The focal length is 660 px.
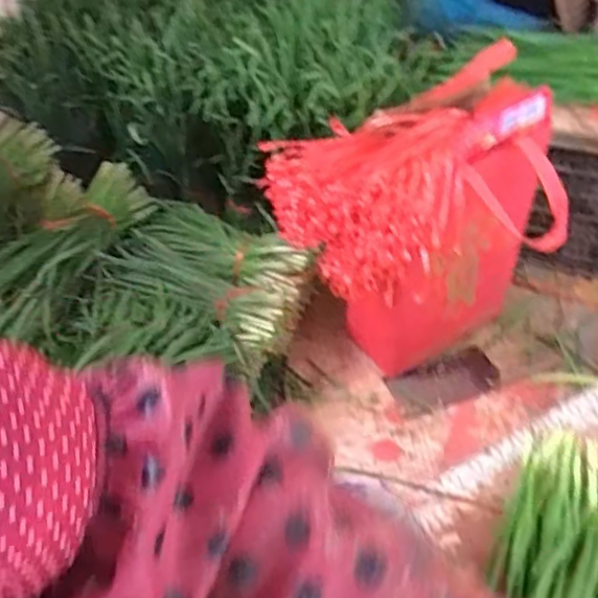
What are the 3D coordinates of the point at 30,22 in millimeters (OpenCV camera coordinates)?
(-458, -471, 1153)

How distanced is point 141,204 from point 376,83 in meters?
0.476

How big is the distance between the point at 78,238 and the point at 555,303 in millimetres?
851

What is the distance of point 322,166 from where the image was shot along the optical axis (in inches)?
33.73

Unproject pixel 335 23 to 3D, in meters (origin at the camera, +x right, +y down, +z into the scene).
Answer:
(0.057, -0.432, 1.066)

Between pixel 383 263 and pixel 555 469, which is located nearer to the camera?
pixel 555 469

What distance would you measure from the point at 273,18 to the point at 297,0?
0.105 m

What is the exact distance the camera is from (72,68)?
1176 millimetres

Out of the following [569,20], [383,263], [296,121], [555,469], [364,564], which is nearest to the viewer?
[364,564]

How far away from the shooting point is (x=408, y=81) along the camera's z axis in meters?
1.066

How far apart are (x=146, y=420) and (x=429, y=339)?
0.872 metres

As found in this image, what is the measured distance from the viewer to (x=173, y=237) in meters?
1.169

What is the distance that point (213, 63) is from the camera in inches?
42.62

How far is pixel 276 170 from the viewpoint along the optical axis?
86.9 cm

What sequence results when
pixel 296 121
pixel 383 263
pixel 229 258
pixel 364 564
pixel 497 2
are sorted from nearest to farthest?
pixel 364 564, pixel 383 263, pixel 296 121, pixel 229 258, pixel 497 2

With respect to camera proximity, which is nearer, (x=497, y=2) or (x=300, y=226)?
(x=300, y=226)

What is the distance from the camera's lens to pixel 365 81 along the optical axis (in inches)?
40.18

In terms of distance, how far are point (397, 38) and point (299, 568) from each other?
1115 mm

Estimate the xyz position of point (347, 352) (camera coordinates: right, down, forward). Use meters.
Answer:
(0.088, 0.098, 1.200)

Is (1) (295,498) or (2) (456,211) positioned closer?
(1) (295,498)

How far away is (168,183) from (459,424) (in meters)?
0.675

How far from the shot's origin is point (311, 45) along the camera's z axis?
1.092m

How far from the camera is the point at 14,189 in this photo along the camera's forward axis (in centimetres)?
123.3
